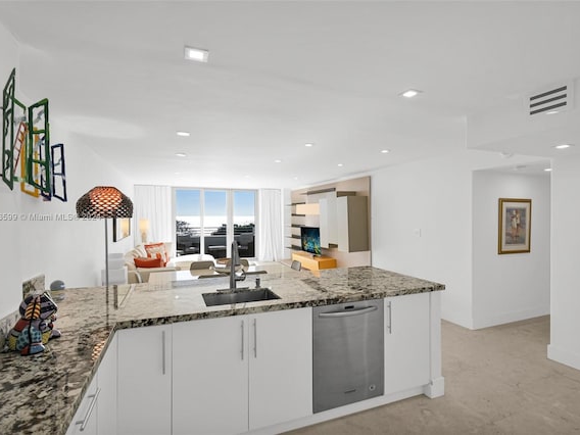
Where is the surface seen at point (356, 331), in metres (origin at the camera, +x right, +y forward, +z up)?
(0.48, 2.30, -0.81)

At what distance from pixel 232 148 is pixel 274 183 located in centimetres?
436

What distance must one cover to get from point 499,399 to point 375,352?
3.82 ft

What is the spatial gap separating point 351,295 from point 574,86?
6.43 ft

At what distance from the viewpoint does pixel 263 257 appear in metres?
10.1

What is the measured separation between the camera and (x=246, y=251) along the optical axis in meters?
10.2

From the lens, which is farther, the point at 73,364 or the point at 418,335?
the point at 418,335

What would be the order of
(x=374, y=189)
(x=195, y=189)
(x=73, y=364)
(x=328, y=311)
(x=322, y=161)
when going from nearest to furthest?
(x=73, y=364) < (x=328, y=311) < (x=322, y=161) < (x=374, y=189) < (x=195, y=189)

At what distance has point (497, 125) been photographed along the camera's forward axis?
251cm

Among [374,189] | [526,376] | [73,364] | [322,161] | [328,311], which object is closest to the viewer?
[73,364]

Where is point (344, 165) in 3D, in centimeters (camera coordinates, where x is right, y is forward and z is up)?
(93, 551, 87)

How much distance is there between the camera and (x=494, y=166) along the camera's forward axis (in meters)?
3.80

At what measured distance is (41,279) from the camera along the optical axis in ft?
7.11

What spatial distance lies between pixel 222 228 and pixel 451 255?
22.6 feet

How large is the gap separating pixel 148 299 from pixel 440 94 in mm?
2463

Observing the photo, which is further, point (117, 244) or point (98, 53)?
point (117, 244)

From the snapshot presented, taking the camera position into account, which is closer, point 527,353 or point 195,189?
point 527,353

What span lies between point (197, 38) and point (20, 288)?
1.52 meters

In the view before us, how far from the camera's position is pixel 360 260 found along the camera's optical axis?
21.2 ft

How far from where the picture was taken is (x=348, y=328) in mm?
2276

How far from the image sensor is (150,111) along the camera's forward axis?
106 inches

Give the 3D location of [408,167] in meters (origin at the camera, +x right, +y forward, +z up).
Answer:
(1.91, 5.20, 0.80)

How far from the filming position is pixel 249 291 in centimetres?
249
